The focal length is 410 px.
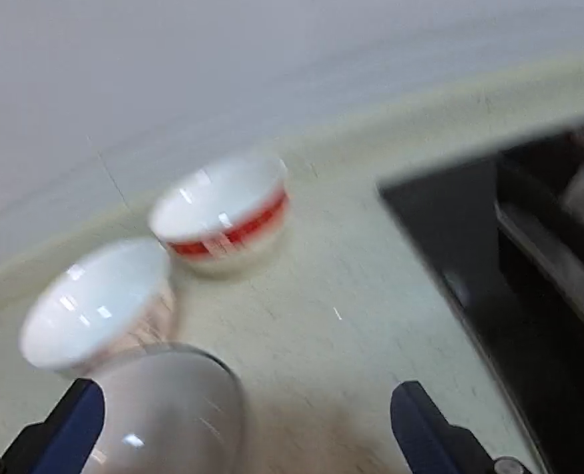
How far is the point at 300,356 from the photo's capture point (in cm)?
22.7

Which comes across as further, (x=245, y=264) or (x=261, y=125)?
(x=261, y=125)

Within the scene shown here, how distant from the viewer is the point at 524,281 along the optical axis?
20.8 cm

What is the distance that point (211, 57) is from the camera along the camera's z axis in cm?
34.9

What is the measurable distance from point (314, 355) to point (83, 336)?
164mm

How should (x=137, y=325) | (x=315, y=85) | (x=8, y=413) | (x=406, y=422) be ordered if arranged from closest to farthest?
(x=406, y=422), (x=137, y=325), (x=8, y=413), (x=315, y=85)

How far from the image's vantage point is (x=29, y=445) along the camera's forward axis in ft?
0.23

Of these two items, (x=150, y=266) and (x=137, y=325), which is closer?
(x=137, y=325)

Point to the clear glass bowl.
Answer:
(168, 457)

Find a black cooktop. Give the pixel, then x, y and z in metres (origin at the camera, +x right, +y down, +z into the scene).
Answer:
[574, 285], at (0.144, 0.020, 0.172)

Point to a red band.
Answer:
(260,221)

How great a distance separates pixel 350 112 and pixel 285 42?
9.3 centimetres

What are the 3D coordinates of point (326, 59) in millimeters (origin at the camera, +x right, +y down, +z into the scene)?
(36, -169, 366)

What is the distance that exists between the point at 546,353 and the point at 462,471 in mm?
132

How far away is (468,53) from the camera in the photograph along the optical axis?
0.38 metres

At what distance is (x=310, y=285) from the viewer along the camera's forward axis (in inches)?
10.77

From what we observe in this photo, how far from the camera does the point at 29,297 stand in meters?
0.40

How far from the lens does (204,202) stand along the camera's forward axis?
13.05 inches

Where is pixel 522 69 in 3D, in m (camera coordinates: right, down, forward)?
(0.262, -0.192, 0.387)

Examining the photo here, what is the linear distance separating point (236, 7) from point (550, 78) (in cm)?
35.1
